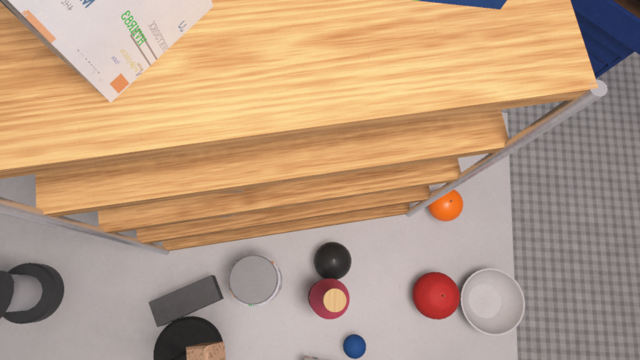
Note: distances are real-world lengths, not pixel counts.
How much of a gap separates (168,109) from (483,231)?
27.98 inches

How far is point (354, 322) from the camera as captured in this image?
2.665 ft

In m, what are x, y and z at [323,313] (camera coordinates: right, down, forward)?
(0.005, 0.194, 0.662)

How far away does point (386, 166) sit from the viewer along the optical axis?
451mm

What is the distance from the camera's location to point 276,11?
32.2 cm

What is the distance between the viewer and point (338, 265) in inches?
30.34

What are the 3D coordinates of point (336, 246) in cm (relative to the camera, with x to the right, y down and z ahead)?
(2.8, 11.5, 78.4)

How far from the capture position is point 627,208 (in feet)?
5.90

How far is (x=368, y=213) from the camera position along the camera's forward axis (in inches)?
33.12

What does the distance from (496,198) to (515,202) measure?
3.276 feet

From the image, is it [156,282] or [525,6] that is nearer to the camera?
[525,6]

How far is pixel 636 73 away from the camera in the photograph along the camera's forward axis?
194.0cm

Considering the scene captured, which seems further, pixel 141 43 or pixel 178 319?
pixel 178 319

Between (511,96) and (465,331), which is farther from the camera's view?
(465,331)

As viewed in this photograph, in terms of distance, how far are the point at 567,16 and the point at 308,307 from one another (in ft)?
2.06

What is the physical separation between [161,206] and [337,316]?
0.985ft

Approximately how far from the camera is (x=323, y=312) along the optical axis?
0.66 meters
